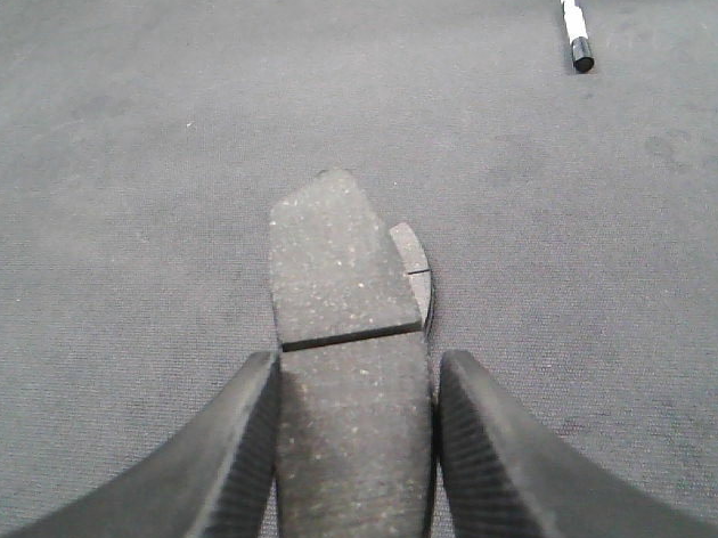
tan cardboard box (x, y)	Not in view.
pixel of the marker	column 577, row 32
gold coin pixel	Can't see any gold coin.
